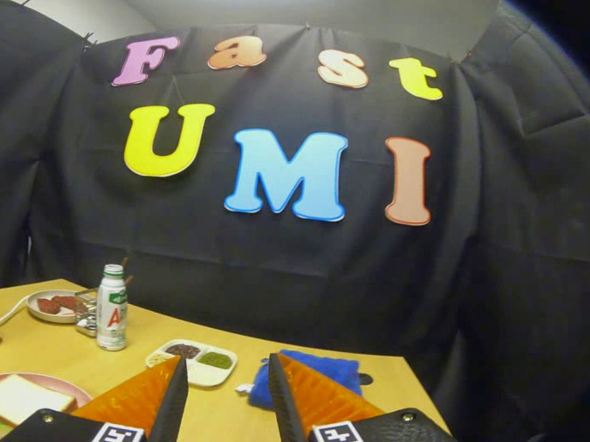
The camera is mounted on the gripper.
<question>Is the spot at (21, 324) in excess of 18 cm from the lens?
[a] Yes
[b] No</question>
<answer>a</answer>
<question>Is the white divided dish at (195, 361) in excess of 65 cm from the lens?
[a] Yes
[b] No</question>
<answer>b</answer>
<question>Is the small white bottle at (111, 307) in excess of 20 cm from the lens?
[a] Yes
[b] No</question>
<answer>a</answer>
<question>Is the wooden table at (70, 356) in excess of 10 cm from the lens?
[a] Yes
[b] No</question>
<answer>a</answer>
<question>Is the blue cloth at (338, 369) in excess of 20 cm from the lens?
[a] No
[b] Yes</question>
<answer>b</answer>
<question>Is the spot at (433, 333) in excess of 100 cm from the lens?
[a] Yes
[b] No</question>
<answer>b</answer>
